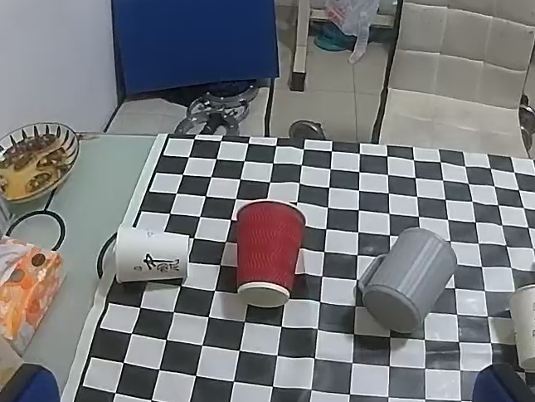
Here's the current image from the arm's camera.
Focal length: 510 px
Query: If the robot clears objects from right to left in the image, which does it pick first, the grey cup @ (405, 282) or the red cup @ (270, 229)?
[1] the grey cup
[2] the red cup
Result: 1
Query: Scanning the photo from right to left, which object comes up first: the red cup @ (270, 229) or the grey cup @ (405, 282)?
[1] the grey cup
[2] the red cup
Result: 1
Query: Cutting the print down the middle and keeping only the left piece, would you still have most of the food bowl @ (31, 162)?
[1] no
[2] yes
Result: 2
